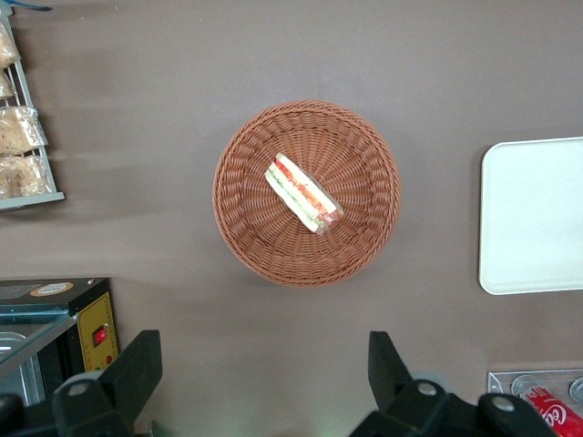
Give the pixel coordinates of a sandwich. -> (302,192)
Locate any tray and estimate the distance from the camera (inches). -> (532,215), 23.8 in
